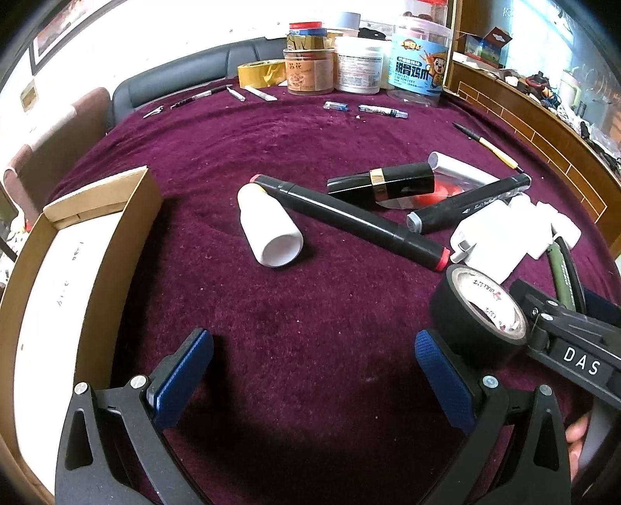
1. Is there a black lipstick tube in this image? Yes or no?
yes
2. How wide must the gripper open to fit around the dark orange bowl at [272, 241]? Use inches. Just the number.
no dark orange bowl visible
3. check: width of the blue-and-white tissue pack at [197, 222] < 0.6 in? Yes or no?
no blue-and-white tissue pack visible
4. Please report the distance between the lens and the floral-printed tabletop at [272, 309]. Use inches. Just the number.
not visible
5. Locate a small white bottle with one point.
[272, 229]
